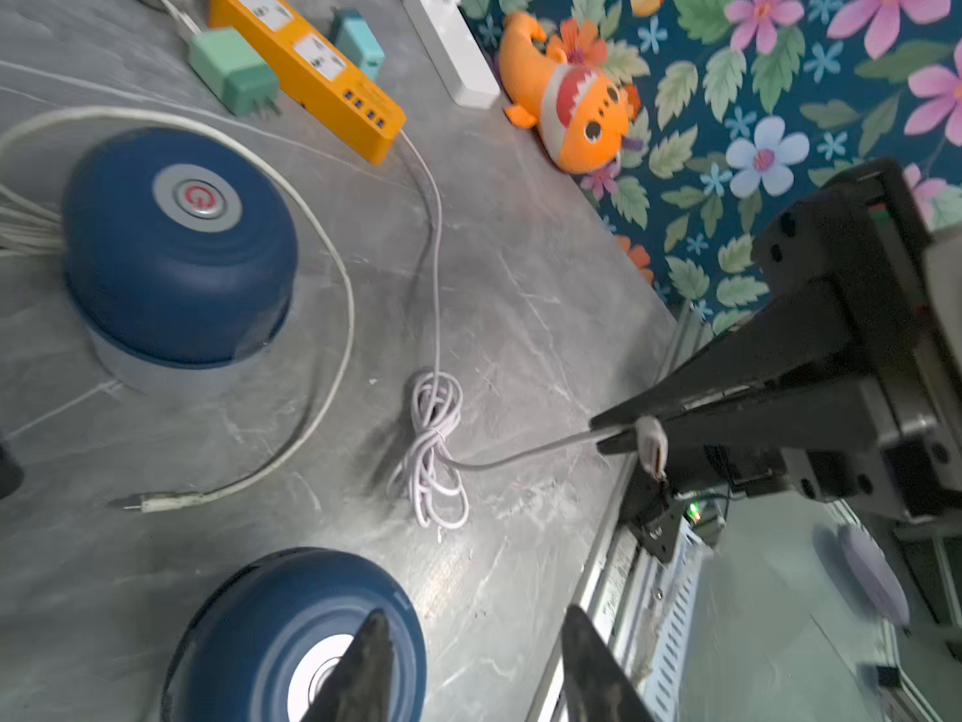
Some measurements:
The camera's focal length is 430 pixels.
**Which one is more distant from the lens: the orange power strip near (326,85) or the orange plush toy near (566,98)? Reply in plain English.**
Of the orange power strip near (326,85) and the orange plush toy near (566,98), the more distant from the viewpoint is the orange plush toy.

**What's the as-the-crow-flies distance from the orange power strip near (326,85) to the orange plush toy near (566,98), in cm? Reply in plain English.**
The distance separating the orange power strip near (326,85) and the orange plush toy near (566,98) is roughly 30.5 centimetres.

